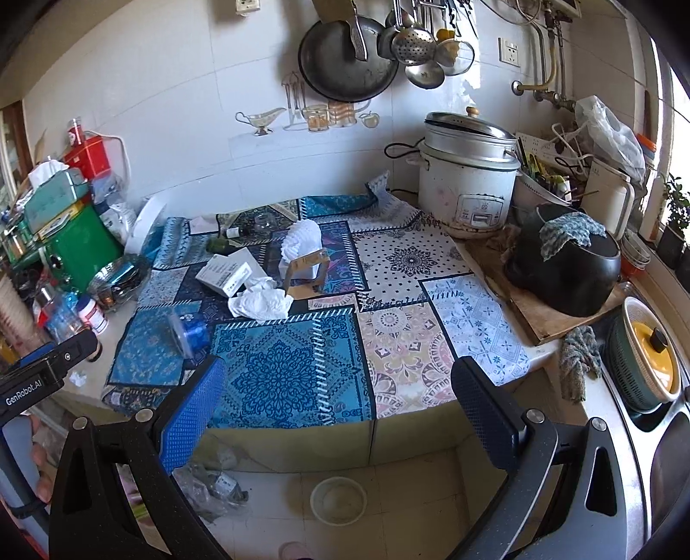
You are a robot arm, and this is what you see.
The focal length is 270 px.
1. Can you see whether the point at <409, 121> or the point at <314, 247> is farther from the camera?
the point at <409, 121>
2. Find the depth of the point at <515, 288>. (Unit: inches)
16.2 in
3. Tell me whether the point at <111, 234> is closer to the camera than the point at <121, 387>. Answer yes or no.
no
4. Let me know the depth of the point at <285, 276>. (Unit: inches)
20.0 in
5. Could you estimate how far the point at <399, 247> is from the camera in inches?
22.4 in
